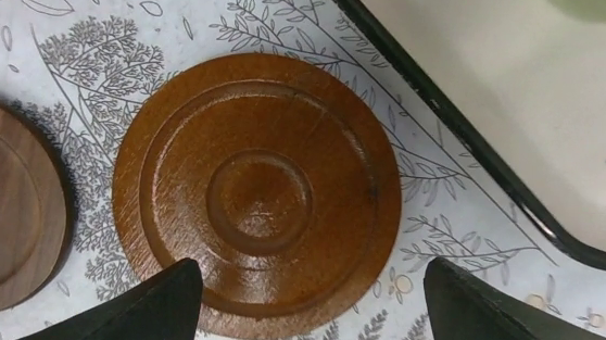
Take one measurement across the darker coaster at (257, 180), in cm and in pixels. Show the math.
True size ≈ 10.8 cm
Edges: (147, 102), (368, 285)
Size in the image = √((368 - 147)² + (285 - 102)²) = 287 px
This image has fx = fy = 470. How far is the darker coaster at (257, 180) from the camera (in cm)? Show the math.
Depth = focal length · true size / size in the image = 470 · 10.8 / 287 = 17.7 cm
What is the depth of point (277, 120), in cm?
17.5
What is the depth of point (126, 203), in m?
0.179
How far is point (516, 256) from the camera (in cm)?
19.1
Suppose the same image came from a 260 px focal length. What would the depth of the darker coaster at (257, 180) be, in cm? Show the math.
Depth = focal length · true size / size in the image = 260 · 10.8 / 287 = 9.8 cm
